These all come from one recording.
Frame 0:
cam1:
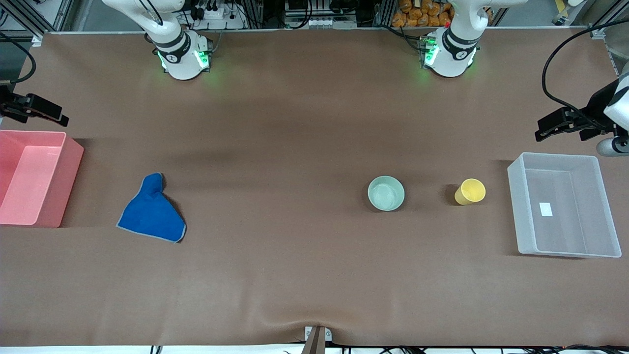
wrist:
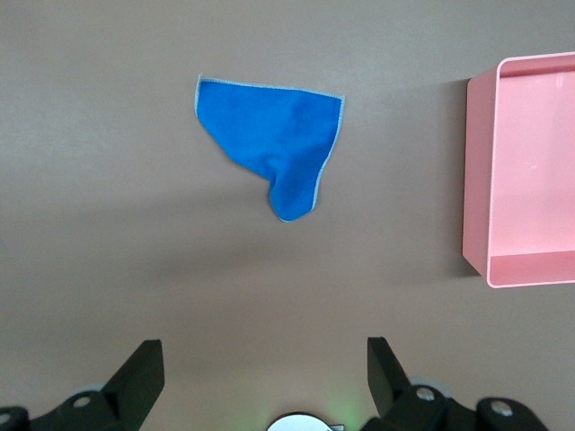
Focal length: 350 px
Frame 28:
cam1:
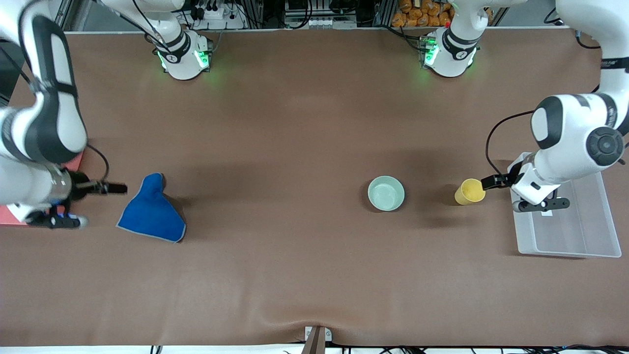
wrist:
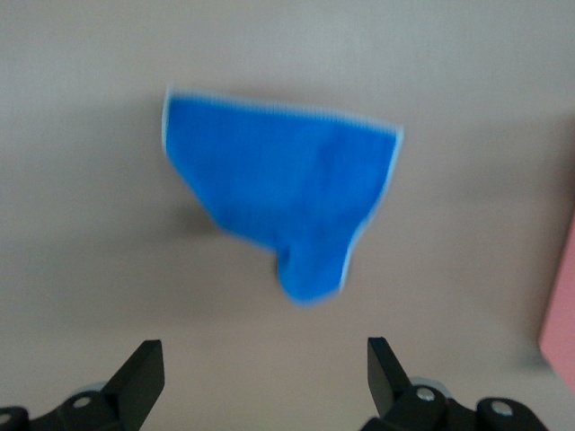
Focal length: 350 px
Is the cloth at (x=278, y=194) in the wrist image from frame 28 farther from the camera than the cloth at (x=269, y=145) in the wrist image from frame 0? No.
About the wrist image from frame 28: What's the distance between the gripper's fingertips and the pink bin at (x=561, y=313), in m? 0.398
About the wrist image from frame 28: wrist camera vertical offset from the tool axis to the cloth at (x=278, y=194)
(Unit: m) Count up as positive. +0.060
